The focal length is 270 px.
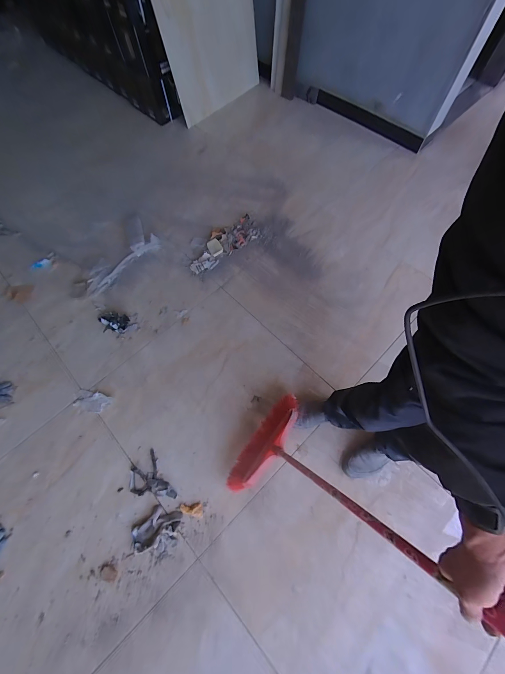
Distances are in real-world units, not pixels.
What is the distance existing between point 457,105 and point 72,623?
2939 mm

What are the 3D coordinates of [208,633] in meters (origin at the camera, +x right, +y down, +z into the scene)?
(-0.135, 0.904, 0.828)

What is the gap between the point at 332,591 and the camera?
0.865m

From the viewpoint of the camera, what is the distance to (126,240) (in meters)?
1.376

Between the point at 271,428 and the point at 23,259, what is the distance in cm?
135.3

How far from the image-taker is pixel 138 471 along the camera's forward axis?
99.9cm

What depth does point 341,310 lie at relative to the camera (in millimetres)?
1253

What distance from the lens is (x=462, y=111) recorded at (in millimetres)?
1630

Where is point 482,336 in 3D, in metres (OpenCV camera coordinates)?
(0.209, 0.000, 0.247)

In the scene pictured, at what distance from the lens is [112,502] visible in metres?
0.956

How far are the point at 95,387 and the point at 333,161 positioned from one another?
169.4 centimetres

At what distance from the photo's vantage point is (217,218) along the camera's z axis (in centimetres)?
149.7

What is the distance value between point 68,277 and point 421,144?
1957 millimetres

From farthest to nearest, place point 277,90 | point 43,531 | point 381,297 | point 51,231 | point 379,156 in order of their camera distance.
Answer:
point 277,90, point 379,156, point 51,231, point 381,297, point 43,531

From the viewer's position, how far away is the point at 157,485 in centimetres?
97.7

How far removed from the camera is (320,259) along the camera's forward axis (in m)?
1.373

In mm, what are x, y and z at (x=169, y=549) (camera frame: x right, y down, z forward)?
(-275, 705, 902)

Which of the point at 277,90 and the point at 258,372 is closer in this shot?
the point at 258,372

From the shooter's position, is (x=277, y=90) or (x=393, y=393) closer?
(x=393, y=393)

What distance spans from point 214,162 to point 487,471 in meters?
1.772

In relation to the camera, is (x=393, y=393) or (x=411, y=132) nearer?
(x=393, y=393)

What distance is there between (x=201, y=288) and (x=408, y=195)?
3.957ft

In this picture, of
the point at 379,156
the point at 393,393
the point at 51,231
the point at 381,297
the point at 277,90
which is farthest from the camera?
the point at 277,90
